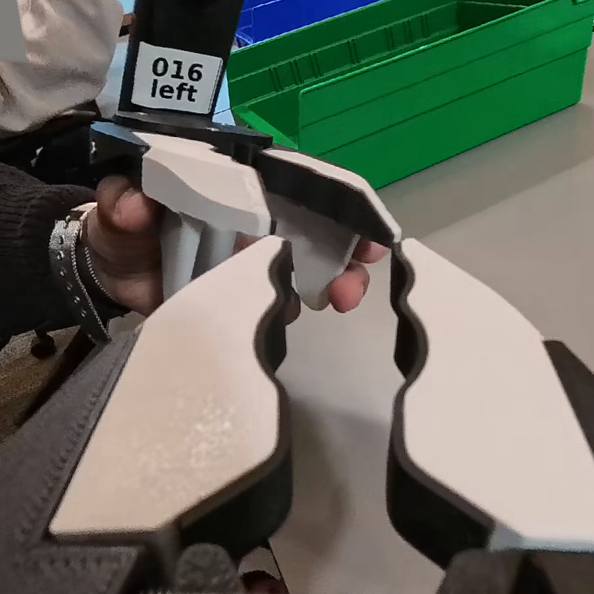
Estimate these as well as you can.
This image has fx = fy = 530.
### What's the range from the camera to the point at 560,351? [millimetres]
89 millimetres.

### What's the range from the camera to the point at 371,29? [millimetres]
562 millimetres.

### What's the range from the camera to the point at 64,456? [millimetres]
76 millimetres.

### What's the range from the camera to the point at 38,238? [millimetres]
324 millimetres.

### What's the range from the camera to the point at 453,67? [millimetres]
394 millimetres.

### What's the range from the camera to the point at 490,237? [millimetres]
347 millimetres.

